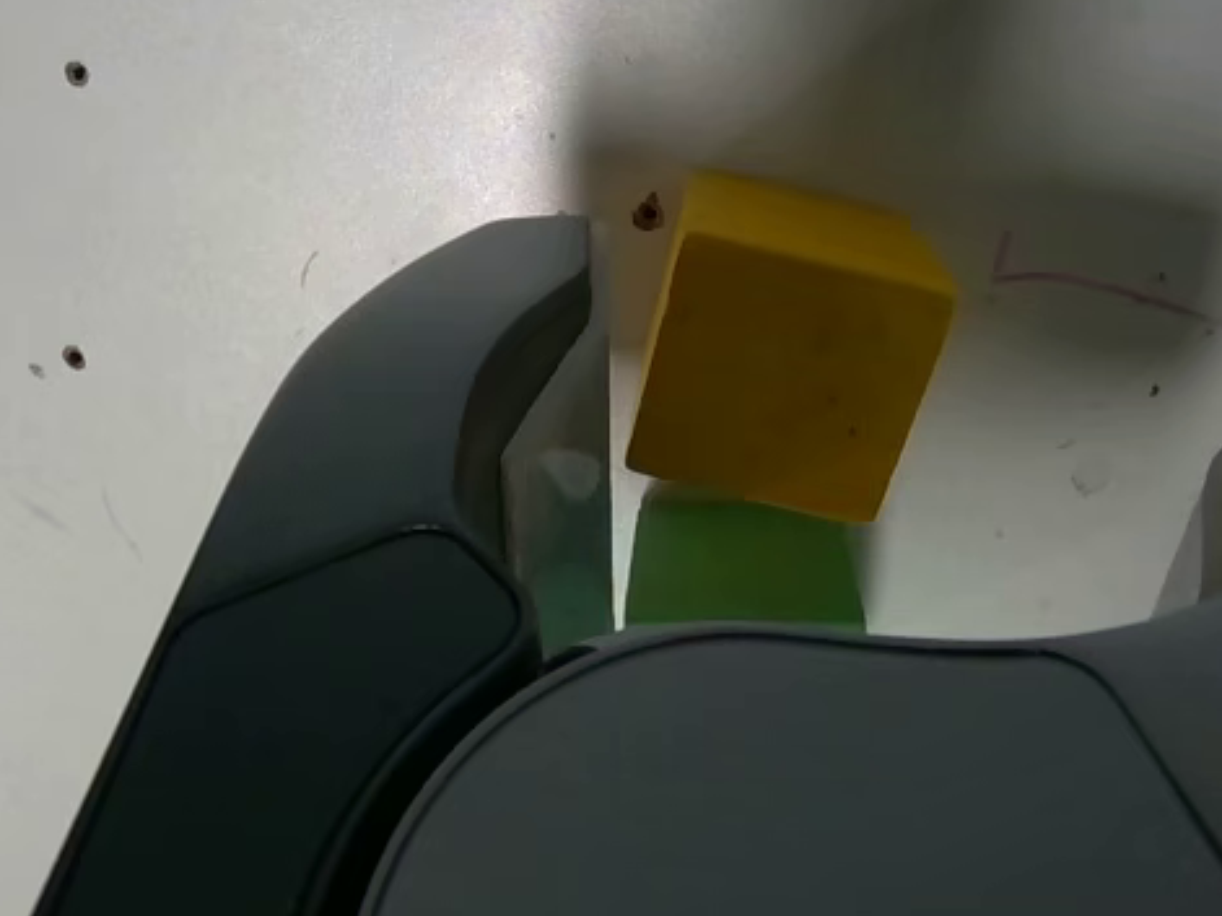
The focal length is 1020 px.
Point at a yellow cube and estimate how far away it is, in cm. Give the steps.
Pixel: (805, 304)
Edge pixels: (658, 316), (928, 381)
Size in the image = √((928 − 658)² + (381 − 316)²) = 278 px
Physical size ≈ 4.1 cm
Depth = focal length × physical size ÷ size in the image = 1020 × 4.1 ÷ 278 = 15.0 cm
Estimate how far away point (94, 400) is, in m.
0.214
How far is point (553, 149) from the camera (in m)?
0.181
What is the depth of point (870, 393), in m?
0.151
